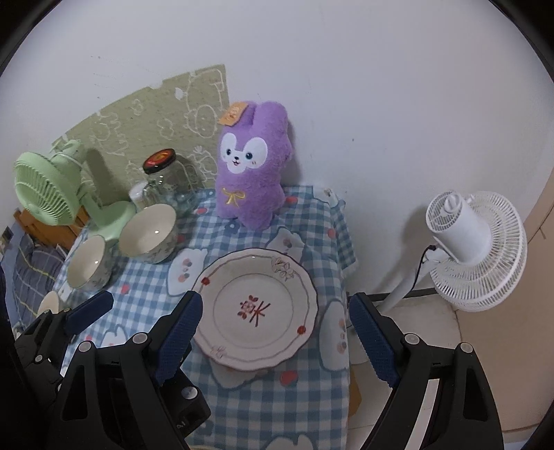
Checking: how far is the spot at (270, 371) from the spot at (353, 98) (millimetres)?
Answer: 445 millimetres
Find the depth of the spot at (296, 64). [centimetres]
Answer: 26.3 centimetres
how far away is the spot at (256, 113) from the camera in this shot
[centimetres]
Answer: 30.1 centimetres
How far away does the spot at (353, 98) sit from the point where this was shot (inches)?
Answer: 11.8 inches
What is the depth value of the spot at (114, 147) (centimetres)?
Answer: 37.2 centimetres
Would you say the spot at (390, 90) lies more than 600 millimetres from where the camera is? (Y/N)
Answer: N
